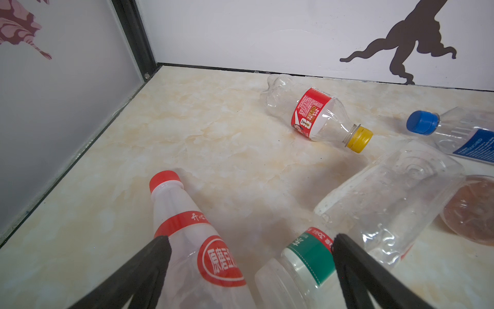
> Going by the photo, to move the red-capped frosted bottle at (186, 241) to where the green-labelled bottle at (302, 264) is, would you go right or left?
right
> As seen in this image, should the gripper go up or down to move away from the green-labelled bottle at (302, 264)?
up
